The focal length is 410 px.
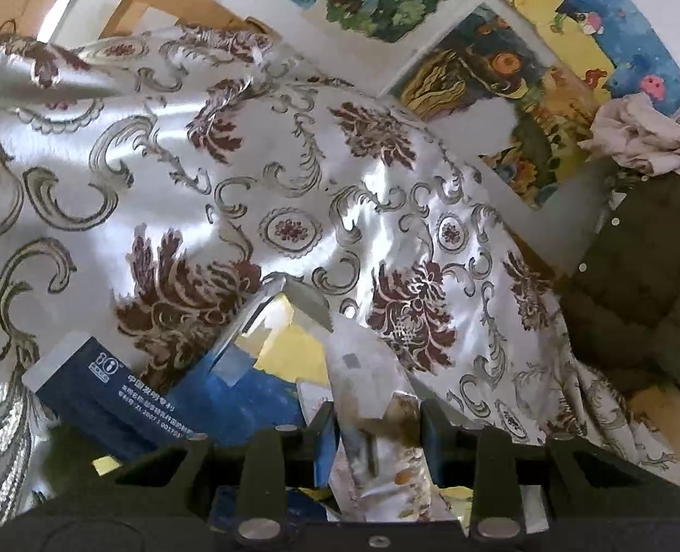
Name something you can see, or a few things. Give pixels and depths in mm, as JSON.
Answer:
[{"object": "crumpled pale cloth", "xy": [642, 138], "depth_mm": 790}, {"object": "olive quilted jacket", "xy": [670, 276], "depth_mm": 660}, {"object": "dark blue box", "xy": [119, 401], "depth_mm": 139}]

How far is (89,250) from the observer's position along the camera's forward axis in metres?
0.196

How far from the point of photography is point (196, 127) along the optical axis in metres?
0.413

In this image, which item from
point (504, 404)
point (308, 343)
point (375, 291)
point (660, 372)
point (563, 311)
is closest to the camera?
point (308, 343)

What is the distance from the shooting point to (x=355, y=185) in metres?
0.524

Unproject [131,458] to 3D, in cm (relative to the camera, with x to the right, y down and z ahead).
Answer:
(-7.7, 6.2, 12.2)

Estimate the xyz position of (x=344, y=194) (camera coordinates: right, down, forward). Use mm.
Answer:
(4, -100, 499)

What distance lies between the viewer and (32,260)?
6.20 inches

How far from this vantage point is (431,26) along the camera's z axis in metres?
0.904

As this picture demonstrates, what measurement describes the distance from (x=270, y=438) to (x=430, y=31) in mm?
1093

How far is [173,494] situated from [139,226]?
217 millimetres

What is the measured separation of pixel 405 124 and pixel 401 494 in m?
0.701

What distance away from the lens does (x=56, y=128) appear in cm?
17.7

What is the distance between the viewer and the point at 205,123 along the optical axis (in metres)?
0.443

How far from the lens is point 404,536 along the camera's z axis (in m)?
0.054

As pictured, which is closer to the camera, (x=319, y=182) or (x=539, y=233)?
(x=319, y=182)

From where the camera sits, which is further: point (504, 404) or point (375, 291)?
point (504, 404)

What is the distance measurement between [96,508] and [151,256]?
0.217 m
